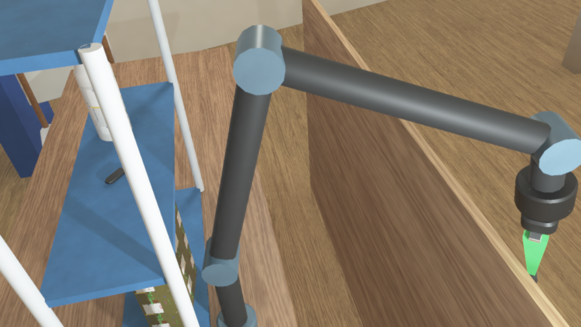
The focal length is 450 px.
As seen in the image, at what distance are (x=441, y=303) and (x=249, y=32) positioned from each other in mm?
737

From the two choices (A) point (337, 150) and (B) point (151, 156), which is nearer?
(B) point (151, 156)

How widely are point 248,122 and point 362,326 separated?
4.721ft

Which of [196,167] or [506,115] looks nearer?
[506,115]

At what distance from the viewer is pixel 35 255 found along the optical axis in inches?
39.82

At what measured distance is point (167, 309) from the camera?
2.460ft

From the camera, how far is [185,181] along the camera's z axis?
1176 millimetres

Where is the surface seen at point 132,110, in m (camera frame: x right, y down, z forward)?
(-0.303, -0.101, 0.863)

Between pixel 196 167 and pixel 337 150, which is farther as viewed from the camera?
pixel 337 150

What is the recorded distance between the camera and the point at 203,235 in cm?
102.2

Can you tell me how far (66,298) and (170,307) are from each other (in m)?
0.233

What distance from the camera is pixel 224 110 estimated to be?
1.437m

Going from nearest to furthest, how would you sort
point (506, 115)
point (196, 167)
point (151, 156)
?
point (506, 115) → point (151, 156) → point (196, 167)

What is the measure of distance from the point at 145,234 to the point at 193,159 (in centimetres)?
47.6

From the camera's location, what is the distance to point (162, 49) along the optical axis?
2.937ft

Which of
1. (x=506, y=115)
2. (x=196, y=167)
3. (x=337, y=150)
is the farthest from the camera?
(x=337, y=150)

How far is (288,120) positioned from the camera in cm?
290.0

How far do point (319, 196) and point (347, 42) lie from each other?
100.2 cm

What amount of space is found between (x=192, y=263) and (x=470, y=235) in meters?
0.524

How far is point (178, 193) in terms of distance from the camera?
1.121 metres

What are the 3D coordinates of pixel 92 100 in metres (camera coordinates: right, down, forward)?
(-0.324, -0.102, 0.737)

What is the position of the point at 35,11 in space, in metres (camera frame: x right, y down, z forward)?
(-0.251, -0.149, 0.443)

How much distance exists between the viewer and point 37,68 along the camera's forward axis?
36.7cm
